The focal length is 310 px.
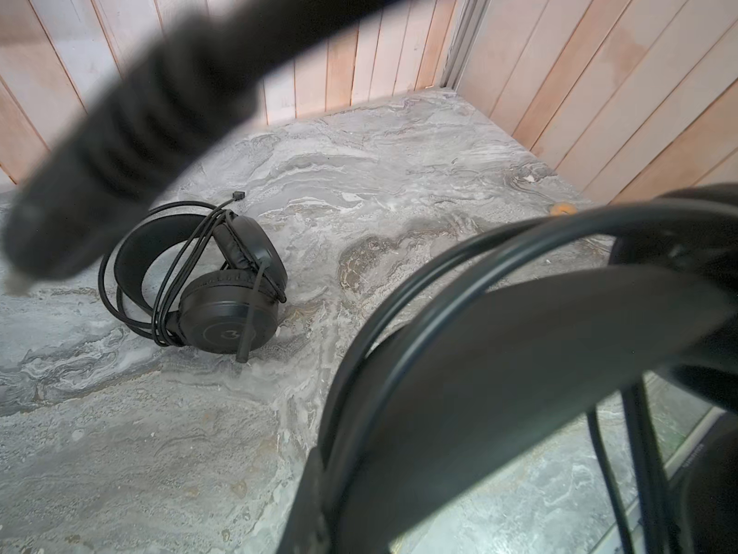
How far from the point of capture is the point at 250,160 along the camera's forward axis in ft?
1.723

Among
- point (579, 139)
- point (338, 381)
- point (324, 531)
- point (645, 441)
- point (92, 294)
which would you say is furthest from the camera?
point (579, 139)

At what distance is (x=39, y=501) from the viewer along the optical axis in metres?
0.237

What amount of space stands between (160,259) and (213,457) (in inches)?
9.83

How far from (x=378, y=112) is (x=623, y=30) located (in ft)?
1.353

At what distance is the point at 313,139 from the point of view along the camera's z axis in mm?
590

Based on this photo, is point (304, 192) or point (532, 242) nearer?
point (532, 242)

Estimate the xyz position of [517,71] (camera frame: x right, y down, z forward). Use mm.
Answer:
(308, -408, 719)

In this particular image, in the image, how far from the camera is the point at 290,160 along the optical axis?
544mm

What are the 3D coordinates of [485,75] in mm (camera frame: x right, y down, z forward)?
(261, -436, 774)

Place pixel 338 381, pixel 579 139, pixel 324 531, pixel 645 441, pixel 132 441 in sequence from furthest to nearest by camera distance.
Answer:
pixel 579 139, pixel 132 441, pixel 645 441, pixel 338 381, pixel 324 531

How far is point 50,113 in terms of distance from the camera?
1.320 ft

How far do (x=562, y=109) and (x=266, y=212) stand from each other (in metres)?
0.620

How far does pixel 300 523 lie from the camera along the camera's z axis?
0.205ft

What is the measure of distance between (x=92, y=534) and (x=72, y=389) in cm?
13.3

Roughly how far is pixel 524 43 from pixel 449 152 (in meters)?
0.270

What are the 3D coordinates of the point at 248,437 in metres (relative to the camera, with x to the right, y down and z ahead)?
(-0.125, 0.154, 0.302)

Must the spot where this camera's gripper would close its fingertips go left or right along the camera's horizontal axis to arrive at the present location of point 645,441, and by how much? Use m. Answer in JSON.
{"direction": "right", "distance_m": 0.110}

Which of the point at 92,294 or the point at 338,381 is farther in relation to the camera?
the point at 92,294

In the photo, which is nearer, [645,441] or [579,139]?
[645,441]

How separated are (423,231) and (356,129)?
10.47 inches

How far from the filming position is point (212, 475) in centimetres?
27.8

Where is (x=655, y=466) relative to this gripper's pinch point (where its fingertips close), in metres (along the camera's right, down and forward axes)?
(0.115, 0.011, 0.033)

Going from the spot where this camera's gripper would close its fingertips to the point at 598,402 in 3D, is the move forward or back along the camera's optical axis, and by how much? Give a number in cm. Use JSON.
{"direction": "back", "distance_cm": 2.9}

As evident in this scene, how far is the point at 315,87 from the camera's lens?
63.7cm

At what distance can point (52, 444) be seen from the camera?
0.850ft

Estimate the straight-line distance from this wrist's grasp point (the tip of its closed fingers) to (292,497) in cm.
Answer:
24.8
